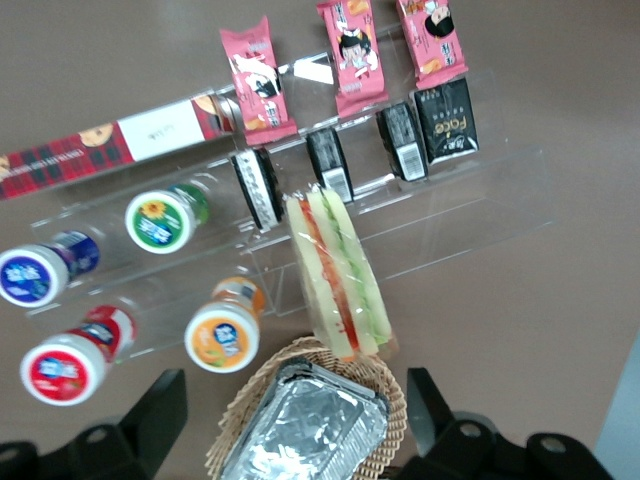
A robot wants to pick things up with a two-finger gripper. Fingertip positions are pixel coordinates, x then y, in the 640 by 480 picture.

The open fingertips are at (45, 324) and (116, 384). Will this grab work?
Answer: Yes

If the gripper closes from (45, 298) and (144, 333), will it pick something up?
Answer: No

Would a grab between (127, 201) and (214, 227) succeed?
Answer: Yes

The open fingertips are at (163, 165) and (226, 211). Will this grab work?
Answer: No

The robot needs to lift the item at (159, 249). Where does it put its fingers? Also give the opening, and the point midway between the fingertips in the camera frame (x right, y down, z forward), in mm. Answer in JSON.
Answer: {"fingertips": [[165, 179], [170, 261]], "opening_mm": 77, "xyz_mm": [-146, -18, 358]}

